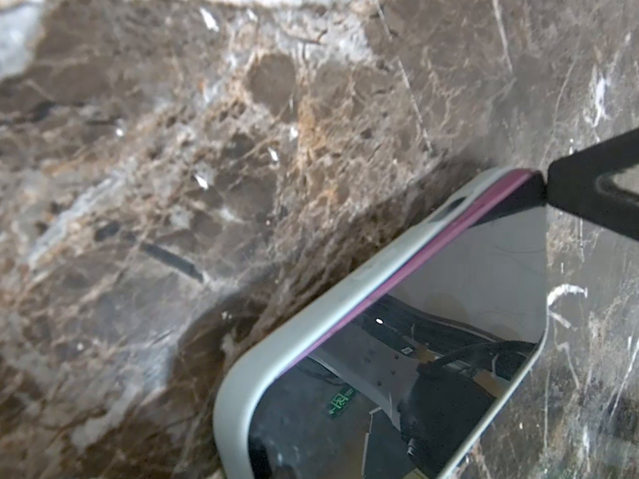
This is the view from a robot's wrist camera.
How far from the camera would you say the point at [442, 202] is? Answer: about 6.5 inches
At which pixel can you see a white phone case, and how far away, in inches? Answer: [233, 412], 3.6 inches
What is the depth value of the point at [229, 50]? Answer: about 4.0 inches
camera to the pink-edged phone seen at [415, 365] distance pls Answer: about 5.2 inches
